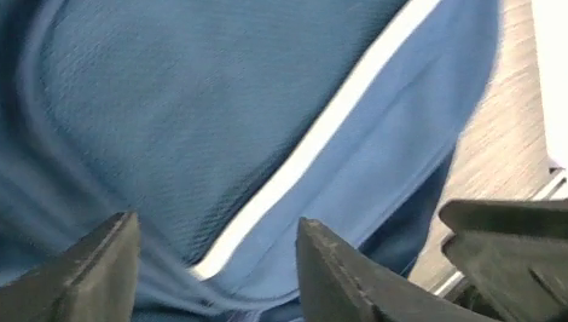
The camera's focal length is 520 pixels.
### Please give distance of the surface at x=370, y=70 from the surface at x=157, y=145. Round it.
around 10 centimetres

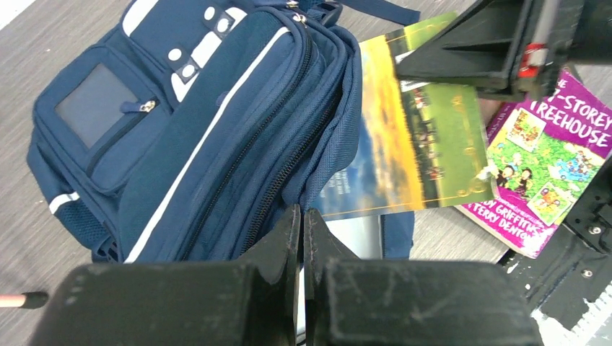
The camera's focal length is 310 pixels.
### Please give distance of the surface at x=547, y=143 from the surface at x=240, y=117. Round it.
around 37 centimetres

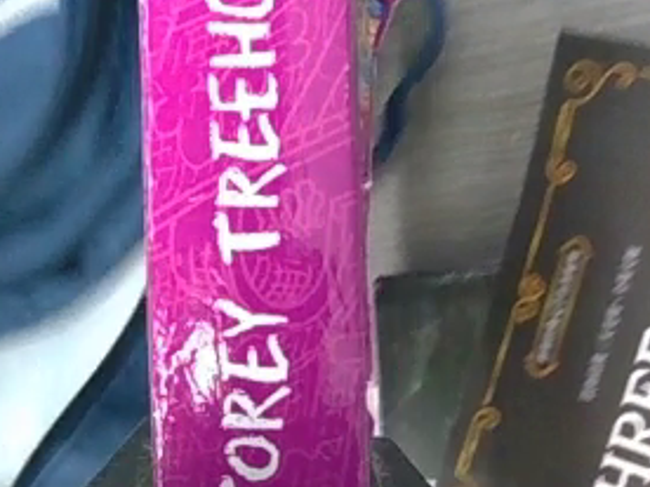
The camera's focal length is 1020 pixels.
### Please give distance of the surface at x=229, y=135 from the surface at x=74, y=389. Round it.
around 22 centimetres

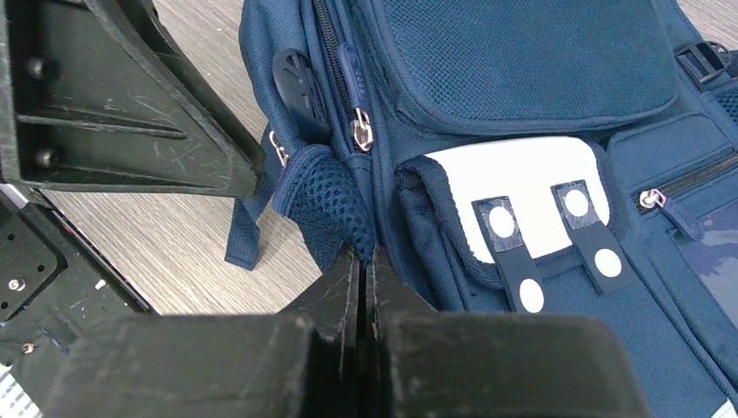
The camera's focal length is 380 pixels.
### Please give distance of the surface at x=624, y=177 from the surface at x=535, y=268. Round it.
around 11 centimetres

